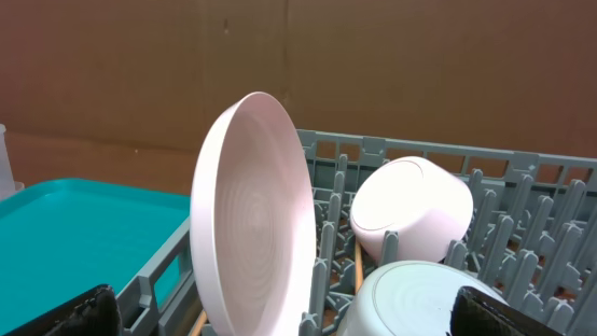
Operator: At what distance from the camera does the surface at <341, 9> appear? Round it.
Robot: 21 inches
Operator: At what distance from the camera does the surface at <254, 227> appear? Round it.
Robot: 11 inches
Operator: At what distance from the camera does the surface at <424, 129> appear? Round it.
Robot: 23 inches
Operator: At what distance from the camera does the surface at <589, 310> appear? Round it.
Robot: 11 inches
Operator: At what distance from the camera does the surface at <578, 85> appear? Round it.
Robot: 20 inches
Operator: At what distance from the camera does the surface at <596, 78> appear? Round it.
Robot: 20 inches
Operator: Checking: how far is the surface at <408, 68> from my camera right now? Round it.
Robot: 22 inches
